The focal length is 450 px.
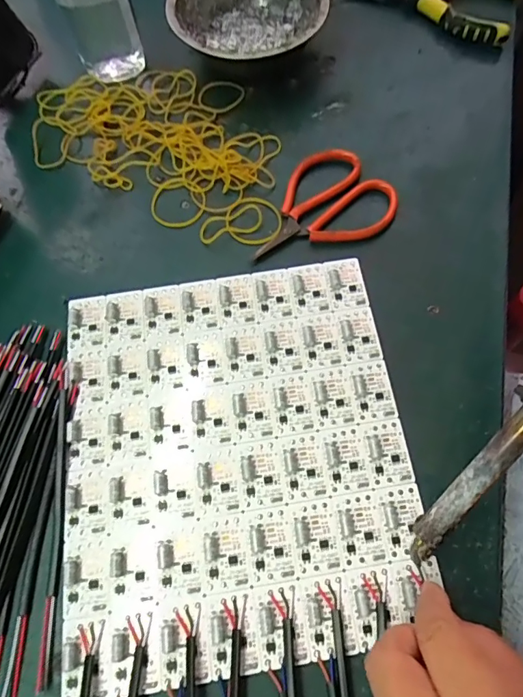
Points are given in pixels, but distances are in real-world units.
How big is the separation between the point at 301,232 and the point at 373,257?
5.5cm

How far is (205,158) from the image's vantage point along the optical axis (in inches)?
14.52

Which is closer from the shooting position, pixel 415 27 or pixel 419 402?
pixel 419 402

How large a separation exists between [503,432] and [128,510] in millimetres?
206

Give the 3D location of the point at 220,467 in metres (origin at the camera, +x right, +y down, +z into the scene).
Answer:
(-0.024, 0.071, 0.267)

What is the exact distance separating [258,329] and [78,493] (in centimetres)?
14.8

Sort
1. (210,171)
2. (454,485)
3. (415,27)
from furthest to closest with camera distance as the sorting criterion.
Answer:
(415,27) → (210,171) → (454,485)

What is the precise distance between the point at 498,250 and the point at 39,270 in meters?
0.329

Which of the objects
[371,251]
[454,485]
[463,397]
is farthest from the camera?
[371,251]

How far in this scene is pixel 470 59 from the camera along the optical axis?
1.284 ft

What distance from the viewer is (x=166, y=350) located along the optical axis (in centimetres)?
30.4

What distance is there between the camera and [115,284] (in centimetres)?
33.1

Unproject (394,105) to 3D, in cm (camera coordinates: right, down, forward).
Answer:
(10.9, -19.8, 38.0)

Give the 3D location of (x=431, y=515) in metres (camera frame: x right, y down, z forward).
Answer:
(0.085, 0.084, 0.216)

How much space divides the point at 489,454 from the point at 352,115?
0.987 ft

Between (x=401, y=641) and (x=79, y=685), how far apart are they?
16.3 cm

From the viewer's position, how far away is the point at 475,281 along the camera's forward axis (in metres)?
0.309

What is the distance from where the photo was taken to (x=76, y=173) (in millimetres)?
376

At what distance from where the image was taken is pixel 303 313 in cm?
31.0

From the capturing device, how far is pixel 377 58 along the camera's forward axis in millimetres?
401

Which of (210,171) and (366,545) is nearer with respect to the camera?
(366,545)

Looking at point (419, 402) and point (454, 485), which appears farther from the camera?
point (419, 402)

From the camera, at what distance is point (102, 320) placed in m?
0.317
